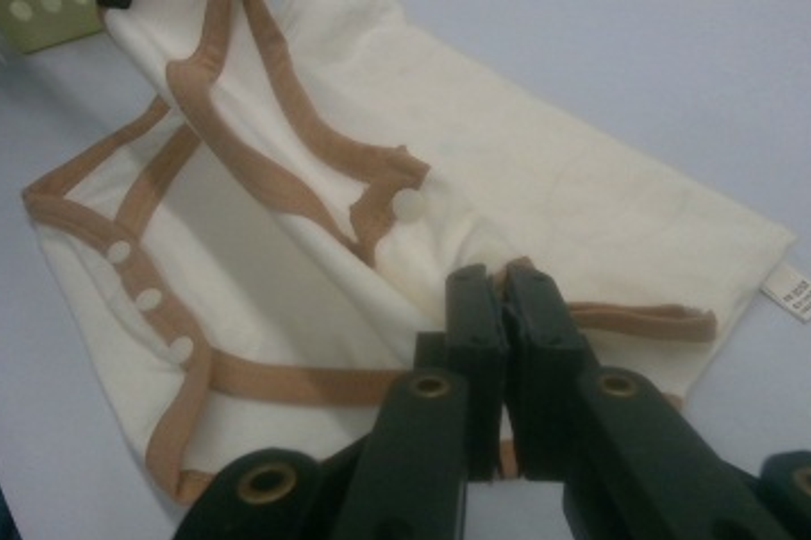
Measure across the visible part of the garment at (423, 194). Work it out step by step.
True size: about 25.0 cm
Edges: (56, 273), (635, 150)
Size in pixels = sqrt((635 - 56)^2 + (273 - 150)^2) = 592 px
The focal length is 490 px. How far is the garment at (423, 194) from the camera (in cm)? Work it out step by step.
Depth = focal length * true size / size in pixels = 490 * 25.0 / 592 = 20.7 cm
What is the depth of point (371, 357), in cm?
16.7
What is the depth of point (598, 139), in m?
0.241
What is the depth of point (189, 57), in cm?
19.5
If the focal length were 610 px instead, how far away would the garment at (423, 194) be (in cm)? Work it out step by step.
Depth = focal length * true size / size in pixels = 610 * 25.0 / 592 = 25.8 cm
